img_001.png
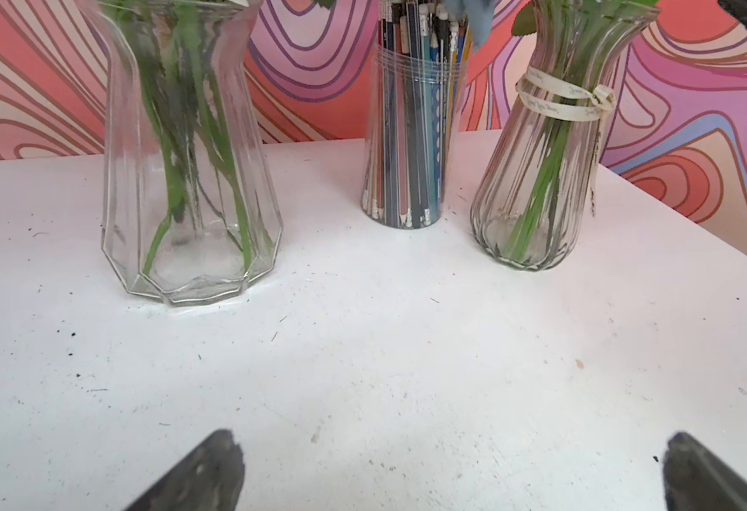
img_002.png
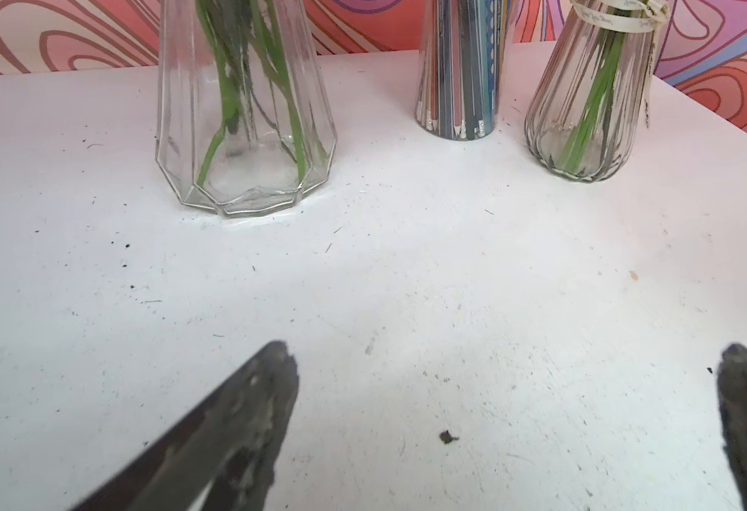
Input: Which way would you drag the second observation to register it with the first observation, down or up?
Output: down
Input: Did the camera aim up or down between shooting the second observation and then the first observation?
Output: up
